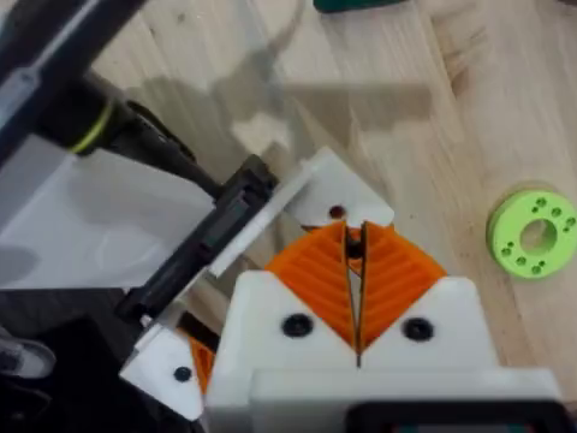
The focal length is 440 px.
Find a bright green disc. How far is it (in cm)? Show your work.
Position in the image: (537, 209)
Edge pixels: (503, 265), (568, 200)
Apparent size = √((568 − 503)² + (265 − 200)²) = 92 px
Actual size ≈ 8.7 cm
Depth = focal length × actual size / apparent size = 440 × 8.7 / 92 = 41.6 cm
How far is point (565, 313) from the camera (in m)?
0.470
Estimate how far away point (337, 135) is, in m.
0.404
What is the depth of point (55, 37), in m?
0.096
